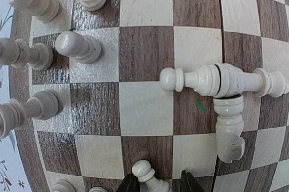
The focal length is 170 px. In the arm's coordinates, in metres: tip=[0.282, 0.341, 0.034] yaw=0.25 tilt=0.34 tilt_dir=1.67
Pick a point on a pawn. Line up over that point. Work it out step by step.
Pawn: pixel (152, 183)
Where the gripper would land: (158, 179)
Error right in the image ~ -0.004 m
Error up in the image ~ -0.001 m
Image right, in the arm's axes = (cos(yaw), sin(yaw)) = (cos(0.25), sin(0.25)) = (0.969, 0.247)
Image up, in the arm's axes = (-sin(yaw), cos(yaw)) = (-0.247, 0.969)
Move = error right * image right + error up * image up = -0.004 * (0.969, 0.247) + (-0.001) * (-0.247, 0.969) = (-0.004, -0.002) m
New position = tip + move = (0.282, 0.341) + (-0.004, -0.002) = (0.278, 0.339) m
Distance to move = sqrt((-0.004)**2 + (-0.002)**2) = 0.004 m
Lined up before moving (within 0.02 m)? 0.004 < 0.02, so yes
